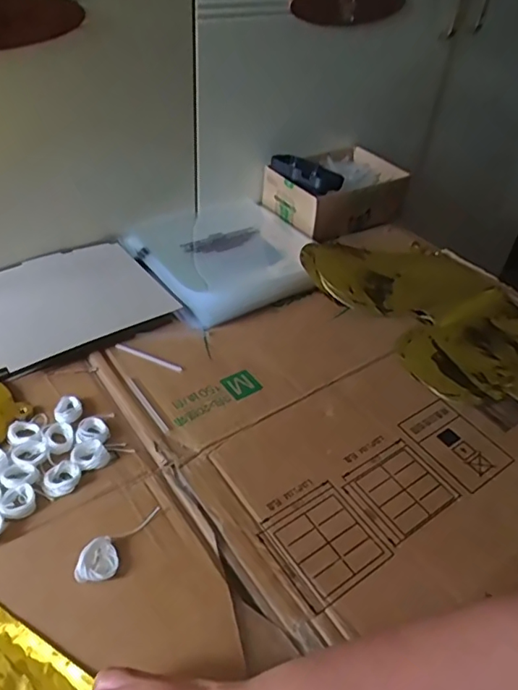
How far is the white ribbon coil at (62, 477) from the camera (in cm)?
44.4
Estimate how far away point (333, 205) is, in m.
0.785
